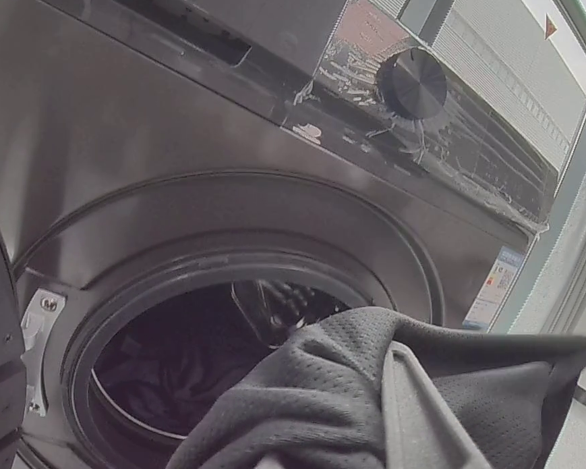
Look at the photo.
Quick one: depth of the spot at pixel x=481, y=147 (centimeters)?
~30.2 centimeters

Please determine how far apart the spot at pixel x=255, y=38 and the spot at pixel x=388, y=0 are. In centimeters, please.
~105.1 centimeters

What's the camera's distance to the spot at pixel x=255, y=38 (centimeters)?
~20.0 centimeters

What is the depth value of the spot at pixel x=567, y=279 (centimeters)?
~152.7 centimeters

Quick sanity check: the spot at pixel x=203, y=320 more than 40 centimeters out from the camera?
Yes

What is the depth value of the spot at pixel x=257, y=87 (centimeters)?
~22.1 centimeters

